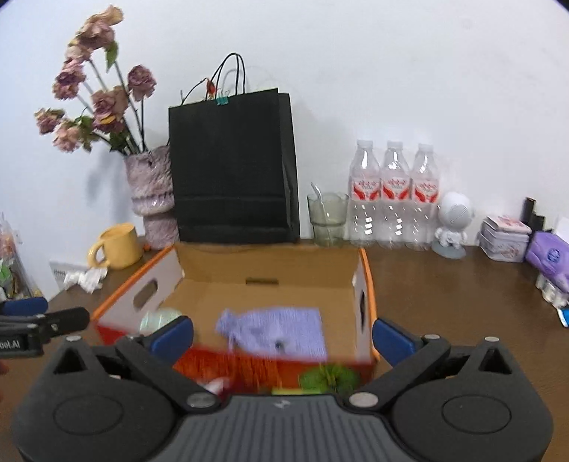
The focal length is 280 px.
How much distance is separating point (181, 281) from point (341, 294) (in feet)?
0.940

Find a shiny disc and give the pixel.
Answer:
(158, 318)

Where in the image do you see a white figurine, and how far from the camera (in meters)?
[452, 223], 0.499 meters

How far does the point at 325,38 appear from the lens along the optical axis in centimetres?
48.0

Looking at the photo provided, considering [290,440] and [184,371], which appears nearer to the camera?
[290,440]

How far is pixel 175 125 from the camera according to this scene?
0.520 metres

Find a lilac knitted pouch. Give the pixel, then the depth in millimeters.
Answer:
(279, 329), 334 millimeters

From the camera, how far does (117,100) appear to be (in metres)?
0.433

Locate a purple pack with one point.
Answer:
(553, 259)

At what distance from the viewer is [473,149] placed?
1.600 feet

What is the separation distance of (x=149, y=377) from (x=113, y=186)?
34.22 inches

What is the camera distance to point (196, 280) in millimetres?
485

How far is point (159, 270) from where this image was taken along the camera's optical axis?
42.2cm

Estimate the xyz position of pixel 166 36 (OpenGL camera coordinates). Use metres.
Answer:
(-0.299, 0.509, -0.536)

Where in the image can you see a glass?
(328, 218)

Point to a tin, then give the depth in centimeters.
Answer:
(504,238), 46.0 centimeters

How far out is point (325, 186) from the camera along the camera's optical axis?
0.608m

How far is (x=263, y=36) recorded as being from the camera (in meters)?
0.505

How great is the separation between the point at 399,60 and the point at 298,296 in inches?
20.19

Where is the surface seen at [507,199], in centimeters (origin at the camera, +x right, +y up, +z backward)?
(52.9, 8.9, -49.8)

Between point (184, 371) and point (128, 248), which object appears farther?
point (128, 248)

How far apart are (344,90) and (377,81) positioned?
0.074 metres

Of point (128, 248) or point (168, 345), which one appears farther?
point (128, 248)
